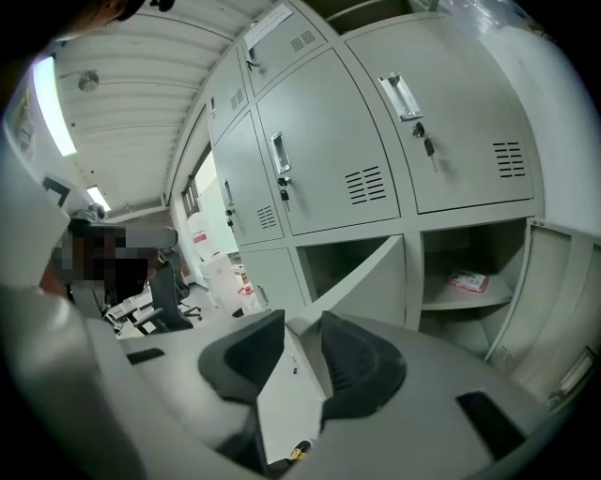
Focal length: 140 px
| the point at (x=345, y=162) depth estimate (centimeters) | 25.3 |
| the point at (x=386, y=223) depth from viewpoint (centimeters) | 24.6 |
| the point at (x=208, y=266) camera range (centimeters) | 133.6 |
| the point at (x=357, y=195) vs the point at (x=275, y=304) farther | point at (x=275, y=304) |
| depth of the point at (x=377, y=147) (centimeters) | 21.1 |
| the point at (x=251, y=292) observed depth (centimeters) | 126.5 |
